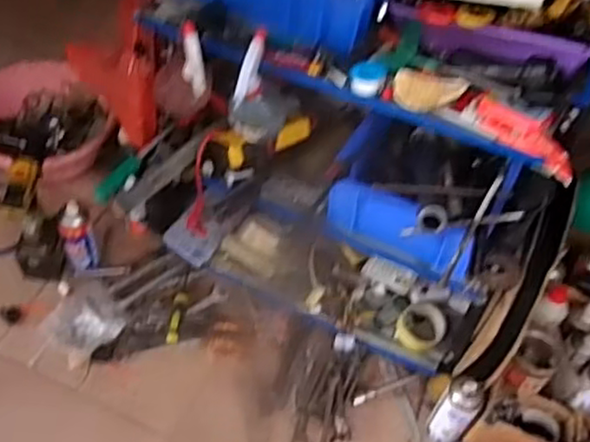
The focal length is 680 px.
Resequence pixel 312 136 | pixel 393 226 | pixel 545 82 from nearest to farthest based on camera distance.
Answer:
1. pixel 545 82
2. pixel 393 226
3. pixel 312 136

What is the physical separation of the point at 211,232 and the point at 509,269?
23.10 inches

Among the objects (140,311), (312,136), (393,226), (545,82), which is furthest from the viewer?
(140,311)

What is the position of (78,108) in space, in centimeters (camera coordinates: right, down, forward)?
(-51.3, -26.6, 160.8)

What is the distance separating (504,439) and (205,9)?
0.827 m

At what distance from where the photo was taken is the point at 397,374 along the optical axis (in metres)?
1.303

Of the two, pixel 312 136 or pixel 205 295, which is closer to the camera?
pixel 312 136

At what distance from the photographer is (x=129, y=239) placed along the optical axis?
4.651ft

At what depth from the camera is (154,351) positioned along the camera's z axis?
1294 millimetres

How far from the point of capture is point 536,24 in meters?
0.884

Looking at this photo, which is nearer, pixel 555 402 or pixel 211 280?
pixel 555 402

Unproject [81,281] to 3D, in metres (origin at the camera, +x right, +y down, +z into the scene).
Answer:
(-0.430, 0.122, 1.368)

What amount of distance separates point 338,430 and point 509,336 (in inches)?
14.20

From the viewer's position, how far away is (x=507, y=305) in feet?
3.536

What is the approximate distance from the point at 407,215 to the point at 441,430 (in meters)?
0.421

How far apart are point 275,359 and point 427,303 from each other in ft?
1.025

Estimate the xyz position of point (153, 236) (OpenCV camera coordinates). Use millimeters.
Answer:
(-300, 32, 1433)

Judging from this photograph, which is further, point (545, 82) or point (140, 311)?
point (140, 311)

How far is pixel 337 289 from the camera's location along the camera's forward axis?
1.332m

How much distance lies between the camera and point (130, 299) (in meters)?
1.358

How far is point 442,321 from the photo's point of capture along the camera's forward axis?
1294mm

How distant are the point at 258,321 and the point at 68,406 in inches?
15.11

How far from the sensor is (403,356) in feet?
4.236
